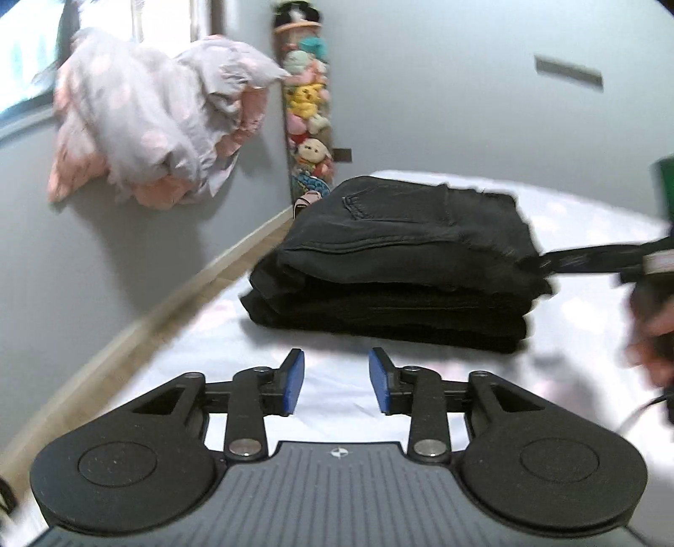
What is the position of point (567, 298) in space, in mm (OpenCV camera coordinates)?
(341, 24, 379)

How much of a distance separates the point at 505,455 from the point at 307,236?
26.0 cm

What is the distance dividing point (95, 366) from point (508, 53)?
2.31 m

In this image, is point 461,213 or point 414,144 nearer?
point 461,213

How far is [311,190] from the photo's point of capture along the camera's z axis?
5.823 ft

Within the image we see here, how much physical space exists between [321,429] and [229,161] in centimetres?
133.3

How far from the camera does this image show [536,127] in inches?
50.92

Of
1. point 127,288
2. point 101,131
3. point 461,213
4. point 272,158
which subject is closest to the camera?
point 461,213

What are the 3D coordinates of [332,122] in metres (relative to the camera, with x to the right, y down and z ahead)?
(-0.036, -0.965, 1.729)

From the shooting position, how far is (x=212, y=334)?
1.172 feet

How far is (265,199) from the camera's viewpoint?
166.5 cm

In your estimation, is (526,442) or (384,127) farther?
(384,127)

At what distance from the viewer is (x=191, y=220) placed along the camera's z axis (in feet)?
3.91

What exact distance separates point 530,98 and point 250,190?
5.168 feet

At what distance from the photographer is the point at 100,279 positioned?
2.710 ft

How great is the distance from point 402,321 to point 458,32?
1711mm

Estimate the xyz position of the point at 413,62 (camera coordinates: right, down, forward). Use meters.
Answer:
(0.404, -1.192, 1.364)

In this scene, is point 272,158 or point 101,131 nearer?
point 101,131

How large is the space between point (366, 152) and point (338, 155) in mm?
189

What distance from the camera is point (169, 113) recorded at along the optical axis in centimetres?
73.1

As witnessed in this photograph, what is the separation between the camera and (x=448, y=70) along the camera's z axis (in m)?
1.32

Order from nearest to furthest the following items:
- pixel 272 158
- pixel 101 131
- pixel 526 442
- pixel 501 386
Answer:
pixel 526 442, pixel 501 386, pixel 101 131, pixel 272 158

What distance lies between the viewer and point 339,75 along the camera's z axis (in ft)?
5.04
